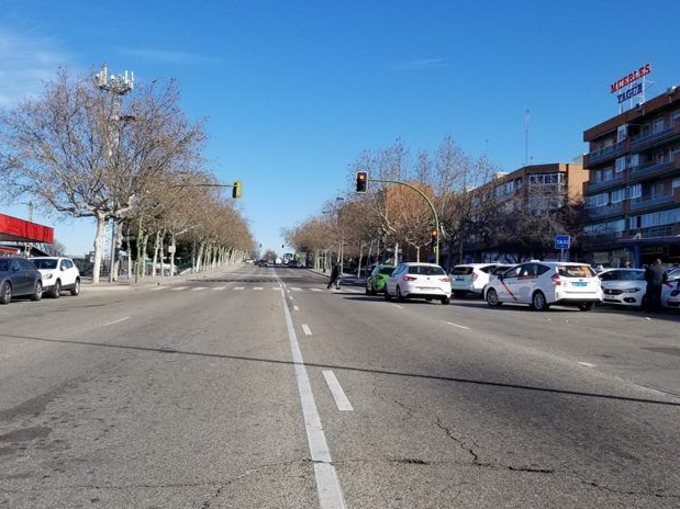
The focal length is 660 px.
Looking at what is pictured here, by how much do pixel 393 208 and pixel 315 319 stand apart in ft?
131

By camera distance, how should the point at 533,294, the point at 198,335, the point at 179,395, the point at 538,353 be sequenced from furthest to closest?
the point at 533,294, the point at 198,335, the point at 538,353, the point at 179,395

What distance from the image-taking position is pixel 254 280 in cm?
5891

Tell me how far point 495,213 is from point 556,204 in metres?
4.83

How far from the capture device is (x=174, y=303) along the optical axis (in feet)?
77.6

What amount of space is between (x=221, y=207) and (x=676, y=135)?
43745 mm

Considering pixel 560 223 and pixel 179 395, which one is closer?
pixel 179 395

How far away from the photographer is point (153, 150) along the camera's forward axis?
36.1m

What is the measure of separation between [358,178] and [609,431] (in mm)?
28212

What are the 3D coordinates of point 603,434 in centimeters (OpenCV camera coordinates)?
(230, 158, 581)

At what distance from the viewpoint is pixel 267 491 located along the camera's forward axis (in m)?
4.31

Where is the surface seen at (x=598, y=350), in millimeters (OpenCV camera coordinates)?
(4577, 1705, 11816)

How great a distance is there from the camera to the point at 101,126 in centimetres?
3450

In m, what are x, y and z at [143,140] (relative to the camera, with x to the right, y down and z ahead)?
(-10.56, -6.11, 35.61)

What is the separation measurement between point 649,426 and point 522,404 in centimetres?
129

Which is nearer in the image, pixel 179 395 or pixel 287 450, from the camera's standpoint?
pixel 287 450

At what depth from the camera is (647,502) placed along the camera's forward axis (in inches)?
165

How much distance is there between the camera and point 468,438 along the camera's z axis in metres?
5.65

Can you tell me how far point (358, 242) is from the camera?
77706mm

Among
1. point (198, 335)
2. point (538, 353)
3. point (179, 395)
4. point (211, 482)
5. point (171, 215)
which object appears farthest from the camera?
point (171, 215)

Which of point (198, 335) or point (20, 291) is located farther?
point (20, 291)

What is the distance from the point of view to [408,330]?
1472cm

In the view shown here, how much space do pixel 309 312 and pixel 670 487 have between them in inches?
639
